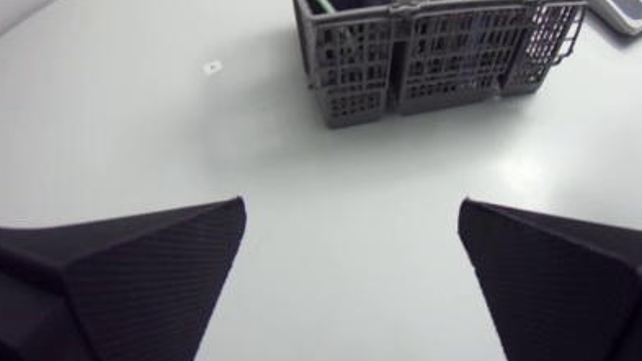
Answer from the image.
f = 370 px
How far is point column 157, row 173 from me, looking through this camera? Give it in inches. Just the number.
11.8
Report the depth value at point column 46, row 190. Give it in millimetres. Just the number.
300
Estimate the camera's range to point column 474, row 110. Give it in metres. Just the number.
0.302
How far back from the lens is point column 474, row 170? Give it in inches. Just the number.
10.8
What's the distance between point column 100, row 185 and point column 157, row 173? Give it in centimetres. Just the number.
6.2
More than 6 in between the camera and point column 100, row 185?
yes
